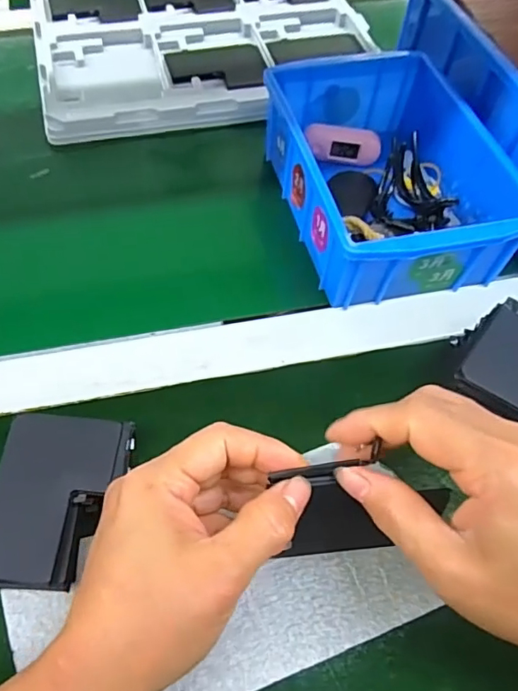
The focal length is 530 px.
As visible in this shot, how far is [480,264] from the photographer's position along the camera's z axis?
1.217 feet

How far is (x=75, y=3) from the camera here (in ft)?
1.809

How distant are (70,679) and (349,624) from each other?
0.466 feet

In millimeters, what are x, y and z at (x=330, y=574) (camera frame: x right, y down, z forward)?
(37, 119, 266)

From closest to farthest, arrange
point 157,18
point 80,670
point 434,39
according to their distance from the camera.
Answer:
point 80,670
point 434,39
point 157,18

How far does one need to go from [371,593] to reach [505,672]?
6.8 centimetres

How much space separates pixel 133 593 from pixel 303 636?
11.0cm

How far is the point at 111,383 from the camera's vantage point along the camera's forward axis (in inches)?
12.69

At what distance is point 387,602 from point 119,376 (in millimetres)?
200

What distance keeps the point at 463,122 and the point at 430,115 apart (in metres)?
0.043

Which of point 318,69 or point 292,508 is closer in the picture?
point 292,508

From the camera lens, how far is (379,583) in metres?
0.265

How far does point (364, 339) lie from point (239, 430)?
16.0cm

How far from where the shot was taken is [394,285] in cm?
35.9

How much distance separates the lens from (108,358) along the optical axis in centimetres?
33.4

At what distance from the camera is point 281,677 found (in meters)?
0.235

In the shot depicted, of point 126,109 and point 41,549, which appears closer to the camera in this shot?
point 41,549

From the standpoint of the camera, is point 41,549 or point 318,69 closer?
point 41,549

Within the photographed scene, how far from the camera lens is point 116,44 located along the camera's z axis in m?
0.518

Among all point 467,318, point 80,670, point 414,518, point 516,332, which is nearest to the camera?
point 80,670

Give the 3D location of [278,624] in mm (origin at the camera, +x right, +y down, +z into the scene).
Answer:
(9, 138, 248)

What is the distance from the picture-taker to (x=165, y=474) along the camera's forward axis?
202mm

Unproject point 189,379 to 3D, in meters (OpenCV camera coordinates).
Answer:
(-0.045, 0.023, 0.328)
